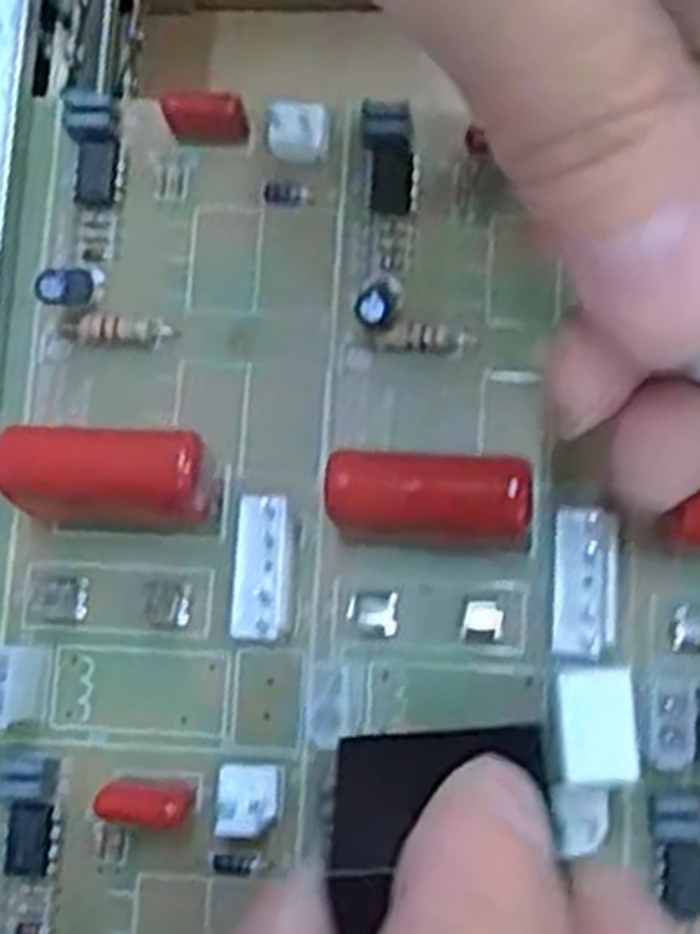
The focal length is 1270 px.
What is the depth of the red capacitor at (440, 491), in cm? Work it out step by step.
Endpoints: (323, 492), (532, 501)
Real size ≈ 2.8 cm
Size in the image = sqrt((532 - 323)^2 + (501 - 492)^2) = 209 px
Distance from the camera = focal length * real size / size in the image = 1270 * 2.8 / 209 = 17.0 cm
